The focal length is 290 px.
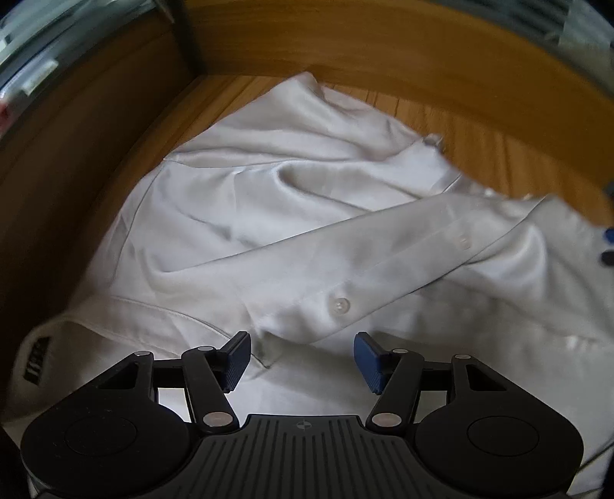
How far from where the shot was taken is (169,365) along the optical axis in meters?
0.087

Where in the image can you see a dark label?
(38,359)

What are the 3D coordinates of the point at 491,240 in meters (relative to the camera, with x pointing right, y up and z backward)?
(0.138, 0.017, -0.186)

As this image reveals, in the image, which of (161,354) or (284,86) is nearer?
(161,354)

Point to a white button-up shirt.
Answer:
(292, 215)

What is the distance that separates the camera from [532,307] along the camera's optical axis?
0.167 metres

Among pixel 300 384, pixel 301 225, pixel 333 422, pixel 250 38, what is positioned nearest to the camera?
pixel 333 422

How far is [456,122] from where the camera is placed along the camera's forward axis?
0.829ft

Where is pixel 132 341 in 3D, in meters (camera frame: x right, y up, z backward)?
(-0.128, -0.056, -0.176)

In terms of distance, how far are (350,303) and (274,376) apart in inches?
2.56

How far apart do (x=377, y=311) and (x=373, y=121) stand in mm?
175

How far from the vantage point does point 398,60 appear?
23.4cm

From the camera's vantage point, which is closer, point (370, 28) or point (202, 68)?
point (370, 28)

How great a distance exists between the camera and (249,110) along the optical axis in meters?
0.259

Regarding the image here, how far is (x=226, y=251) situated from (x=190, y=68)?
12.15 inches

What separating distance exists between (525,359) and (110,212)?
0.373 m

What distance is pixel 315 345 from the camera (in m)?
0.171

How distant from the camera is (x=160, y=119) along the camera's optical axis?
28.2 cm

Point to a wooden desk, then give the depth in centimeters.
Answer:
(480,154), 23.2 centimeters

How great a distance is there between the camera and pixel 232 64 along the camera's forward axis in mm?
298
